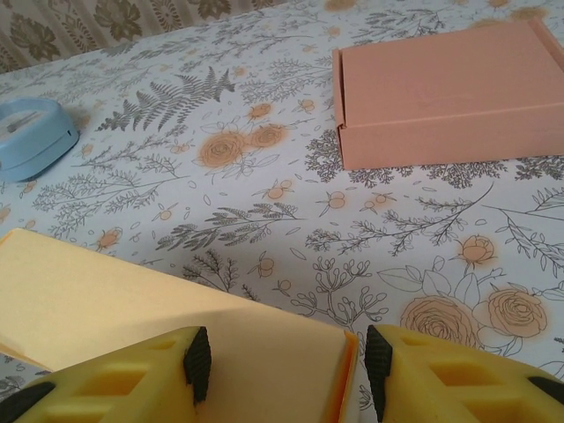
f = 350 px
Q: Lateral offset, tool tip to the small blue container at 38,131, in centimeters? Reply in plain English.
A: The horizontal offset in the image from the tool tip to the small blue container at 38,131 is 23.0 cm to the left.
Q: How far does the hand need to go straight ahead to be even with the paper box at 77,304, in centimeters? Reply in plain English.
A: For the fingertips to be even with the paper box at 77,304, the arm must advance 2.0 cm.
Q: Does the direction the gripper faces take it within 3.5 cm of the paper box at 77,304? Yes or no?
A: no
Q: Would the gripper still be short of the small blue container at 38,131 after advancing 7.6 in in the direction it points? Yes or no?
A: yes
